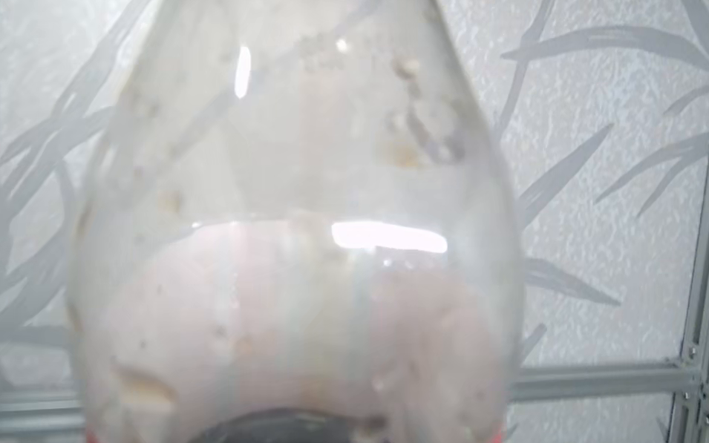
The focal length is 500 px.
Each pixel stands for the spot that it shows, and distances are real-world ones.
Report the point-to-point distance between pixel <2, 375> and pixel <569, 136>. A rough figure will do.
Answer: About 28 inches apart.
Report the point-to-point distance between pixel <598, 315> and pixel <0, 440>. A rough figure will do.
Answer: About 30 inches apart.
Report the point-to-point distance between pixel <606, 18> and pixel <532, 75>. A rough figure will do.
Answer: About 5 inches apart.
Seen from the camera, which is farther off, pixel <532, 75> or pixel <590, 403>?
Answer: Pixel <590, 403> lies farther out.
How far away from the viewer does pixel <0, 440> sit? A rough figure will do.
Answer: The camera is 19 inches from pixel <0, 440>.
